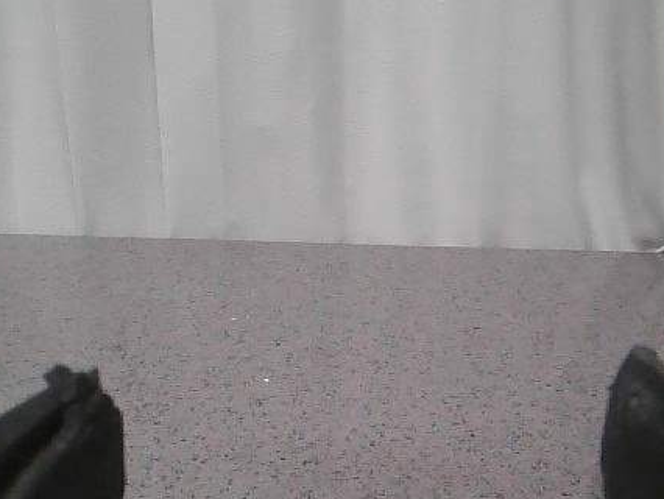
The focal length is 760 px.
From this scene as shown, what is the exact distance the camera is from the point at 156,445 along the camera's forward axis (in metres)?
0.473

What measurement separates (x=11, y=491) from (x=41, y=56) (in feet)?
2.436

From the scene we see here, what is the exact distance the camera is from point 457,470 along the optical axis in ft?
1.463

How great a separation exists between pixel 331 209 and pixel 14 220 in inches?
12.87

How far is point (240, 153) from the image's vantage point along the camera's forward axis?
0.766 m

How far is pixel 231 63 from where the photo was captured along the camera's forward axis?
2.390 ft

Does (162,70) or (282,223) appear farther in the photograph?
(282,223)

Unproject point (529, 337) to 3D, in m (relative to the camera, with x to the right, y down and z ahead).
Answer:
(0.158, 0.070, 0.601)

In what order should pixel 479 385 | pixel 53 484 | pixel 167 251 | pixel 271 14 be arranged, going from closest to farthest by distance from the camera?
pixel 53 484 → pixel 479 385 → pixel 271 14 → pixel 167 251

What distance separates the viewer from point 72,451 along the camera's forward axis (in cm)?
8.8

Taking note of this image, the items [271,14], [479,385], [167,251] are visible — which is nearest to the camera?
[479,385]

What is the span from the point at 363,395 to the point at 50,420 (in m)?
0.447

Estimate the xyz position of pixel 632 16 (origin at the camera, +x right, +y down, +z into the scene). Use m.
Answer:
(0.276, -0.214, 0.695)

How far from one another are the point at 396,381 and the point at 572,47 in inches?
14.92

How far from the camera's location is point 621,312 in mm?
643

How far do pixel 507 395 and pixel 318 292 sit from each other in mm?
218

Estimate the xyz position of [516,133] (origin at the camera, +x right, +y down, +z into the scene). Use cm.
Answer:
(18.2, -11.5, 74.8)

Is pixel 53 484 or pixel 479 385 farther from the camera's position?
pixel 479 385

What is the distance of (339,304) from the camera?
25.96 inches

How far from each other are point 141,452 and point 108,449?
391 millimetres

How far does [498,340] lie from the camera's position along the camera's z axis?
1.963 feet

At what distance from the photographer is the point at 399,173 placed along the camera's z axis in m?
0.775

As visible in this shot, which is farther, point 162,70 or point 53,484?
point 162,70
